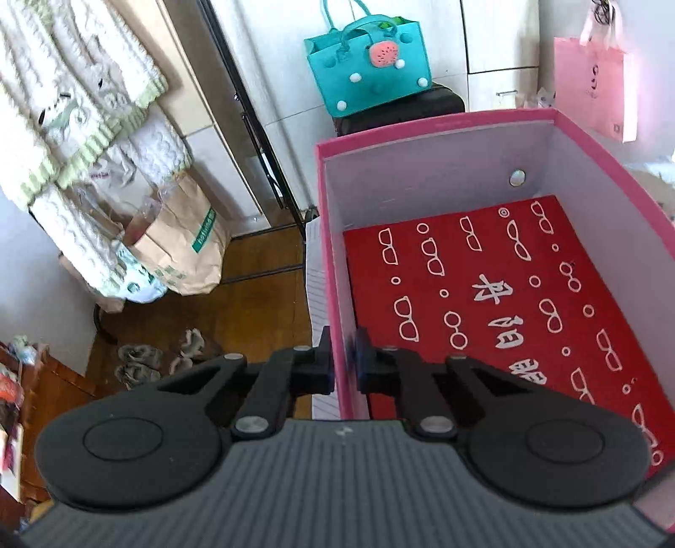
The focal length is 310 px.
Looking at pixel <604, 257> and the pink box at <333, 261>, the one further back is pixel <604, 257>.
Relative to the camera, pixel <188, 62> is deeper than pixel <422, 258> by 0.549 m.
Pixel <205, 307> sits 1.175 m from the camera.
From where the picture was taken, pixel <173, 99> is about 0.848 m away.
In this photo, of pixel <342, 189> and pixel <87, 232>, the more distant one is pixel <87, 232>.
The distance from pixel <87, 232> to the pink box at <333, 261> is 0.759 m.
